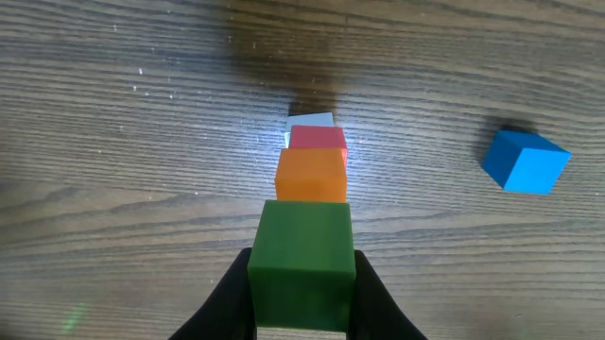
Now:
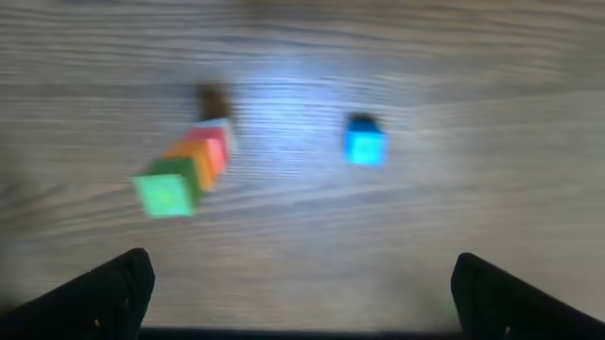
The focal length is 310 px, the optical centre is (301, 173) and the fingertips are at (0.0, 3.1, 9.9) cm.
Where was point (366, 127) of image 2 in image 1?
[538, 140]
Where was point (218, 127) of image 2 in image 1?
[333, 126]
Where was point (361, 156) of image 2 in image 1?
[528, 181]
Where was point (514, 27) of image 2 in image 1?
out of view
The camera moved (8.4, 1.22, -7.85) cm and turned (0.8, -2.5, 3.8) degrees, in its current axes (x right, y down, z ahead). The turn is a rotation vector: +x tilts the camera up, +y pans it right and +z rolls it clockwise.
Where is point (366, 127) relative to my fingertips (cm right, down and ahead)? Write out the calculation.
In image 1: (538, 140)
Lens distortion: small
Without the rotation = (538, 140) rotated by (-0.8, 2.5, -3.8) degrees = (557, 127)
Disparity in x = 557 − 366 = 191 px
Pixels from centre = 557 − 301 = 256 px
Depth = (focal length × move right − pixels from centre × move ahead) / disparity = (310 × 8.4 − 256 × (-7.85)) / 191 = (2604 − (-2009.6)) / 191 = 4613.6 / 191 = 24.2 cm
Right of the camera = (x − centre x) × depth / focal length = (366 − 301) × 24.2 / 310 = 5.1 cm
Down from the camera = (y − centre y) × depth / focal length = (127 − 173) × 24.2 / 310 = -3.6 cm
From the fingertips = (right, down, depth) − fingertips = (5.1, -3.6, 24.2) − (0.0, 3.1, 9.9) = (5.1, -6.7, 14.3) cm
Between the fingers? no
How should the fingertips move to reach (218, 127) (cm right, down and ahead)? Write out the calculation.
In image 1: (333, 126)
Lens distortion: small
Without the rotation = (333, 126) rotated by (-0.8, 2.5, -3.8) degrees = (344, 128)
Disparity in x = 344 − 218 = 126 px
Pixels from centre = 344 − 301 = 43 px
Depth = (focal length × move right − pixels from centre × move ahead) / disparity = (310 × 8.4 − 43 × (-7.85)) / 126 = (2604 − (-337.55)) / 126 = 2941.55 / 126 = 23.3 cm
Right of the camera = (x − centre x) × depth / focal length = (218 − 301) × 23.3 / 310 = -6.2 cm
Down from the camera = (y − centre y) × depth / focal length = (127 − 173) × 23.3 / 310 = -3.5 cm
From the fingertips = (right, down, depth) − fingertips = (-6.2, -3.5, 23.3) − (0.0, 3.1, 9.9) = (-6.2, -6.6, 13.4) cm
Between the fingers? no
